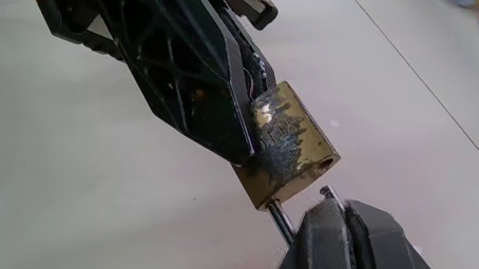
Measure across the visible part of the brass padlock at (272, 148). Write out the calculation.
True size ≈ 2.4 cm
Endpoints: (236, 174), (313, 120)
Size in pixels = √((313 - 236)² + (174 - 120)²) = 94 px
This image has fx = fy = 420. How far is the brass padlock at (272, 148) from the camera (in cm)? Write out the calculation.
Distance from the camera = focal length × true size / size in pixels = 420 × 2.4 / 94 = 10.7 cm
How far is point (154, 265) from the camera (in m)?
0.17
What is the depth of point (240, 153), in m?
0.10
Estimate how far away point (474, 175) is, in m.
0.26
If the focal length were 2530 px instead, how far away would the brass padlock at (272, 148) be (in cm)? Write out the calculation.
Distance from the camera = focal length × true size / size in pixels = 2530 × 2.4 / 94 = 64.6 cm
